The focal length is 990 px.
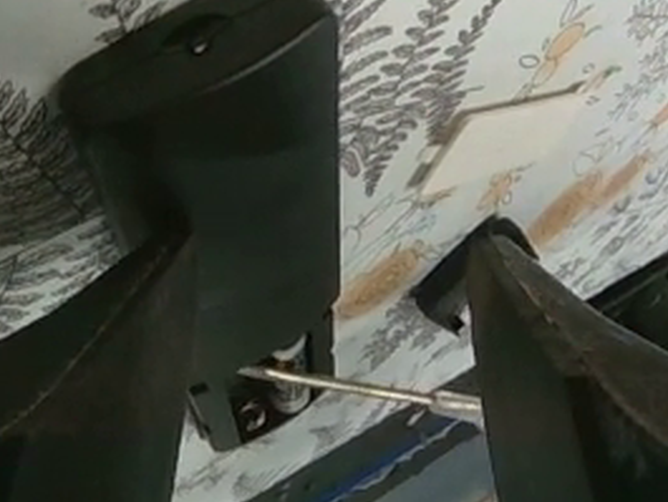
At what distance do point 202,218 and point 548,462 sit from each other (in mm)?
69

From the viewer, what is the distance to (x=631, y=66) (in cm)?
27.8

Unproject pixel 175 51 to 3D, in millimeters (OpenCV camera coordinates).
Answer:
(-20, -25, 124)

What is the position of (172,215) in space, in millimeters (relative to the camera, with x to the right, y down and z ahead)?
(-23, -5, 142)

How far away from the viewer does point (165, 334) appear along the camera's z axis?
0.128 metres

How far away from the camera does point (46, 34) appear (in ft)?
0.379

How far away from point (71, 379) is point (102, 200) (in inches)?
2.01

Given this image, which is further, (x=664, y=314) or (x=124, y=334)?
(x=664, y=314)

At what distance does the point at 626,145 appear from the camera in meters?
0.342

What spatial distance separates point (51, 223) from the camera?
0.146 metres

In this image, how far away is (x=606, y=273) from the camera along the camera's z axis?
0.506 meters

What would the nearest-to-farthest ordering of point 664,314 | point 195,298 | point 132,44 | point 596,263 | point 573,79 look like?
point 132,44, point 195,298, point 573,79, point 596,263, point 664,314

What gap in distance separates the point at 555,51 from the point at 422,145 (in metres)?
0.041

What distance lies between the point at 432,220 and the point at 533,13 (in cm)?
7.1

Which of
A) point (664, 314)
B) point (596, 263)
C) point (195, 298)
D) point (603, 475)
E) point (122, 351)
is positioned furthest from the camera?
point (664, 314)

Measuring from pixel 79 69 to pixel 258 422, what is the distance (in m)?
0.130

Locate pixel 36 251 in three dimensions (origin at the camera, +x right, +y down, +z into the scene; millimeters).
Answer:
(-44, 0, 149)

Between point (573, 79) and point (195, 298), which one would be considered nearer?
point (195, 298)

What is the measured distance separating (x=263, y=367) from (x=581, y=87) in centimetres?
11.5

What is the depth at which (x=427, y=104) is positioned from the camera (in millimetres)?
203

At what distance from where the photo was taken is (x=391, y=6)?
164 millimetres

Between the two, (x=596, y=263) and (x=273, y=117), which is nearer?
(x=273, y=117)

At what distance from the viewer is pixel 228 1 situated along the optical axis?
0.418 feet
